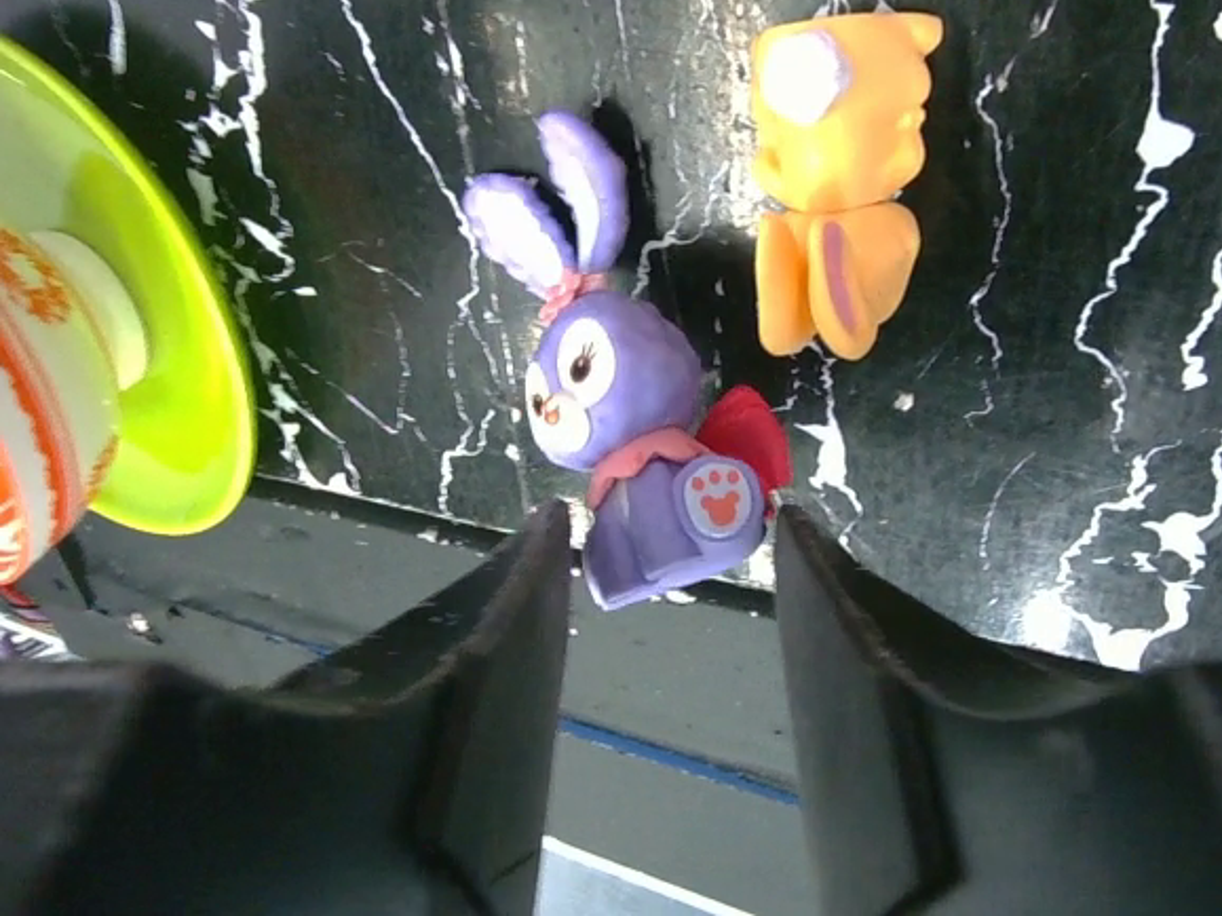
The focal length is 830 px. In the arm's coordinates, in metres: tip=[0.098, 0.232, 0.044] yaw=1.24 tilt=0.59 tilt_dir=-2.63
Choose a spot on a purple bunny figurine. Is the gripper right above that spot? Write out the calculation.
Purple bunny figurine: pixel (678, 499)
Going straight down, the gripper lands at: (744, 442)
Offset right in the image: about 0.007 m (as if seen from straight overhead; perspective puts the point's pixel left of the landing spot)
Offset up in the image: about 0.014 m (as if seen from straight overhead; perspective puts the point's pixel below the landing spot)
Image right, in the arm's axes = (cos(yaw), sin(yaw)) = (cos(1.24), sin(1.24)) = (0.325, 0.946)
Image up, in the arm's axes = (-sin(yaw), cos(yaw)) = (-0.946, 0.325)
Move = offset right * image right + offset up * image up = 0.007 * (0.325, 0.946) + 0.014 * (-0.946, 0.325) = (-0.011, 0.011) m
New position = tip + move = (0.098, 0.232) + (-0.011, 0.011) = (0.087, 0.243) m
Length of the move = sqrt((-0.011)^2 + 0.011^2) = 0.016 m
Lined up (within 0.02 m)? 0.016 < 0.02, so yes
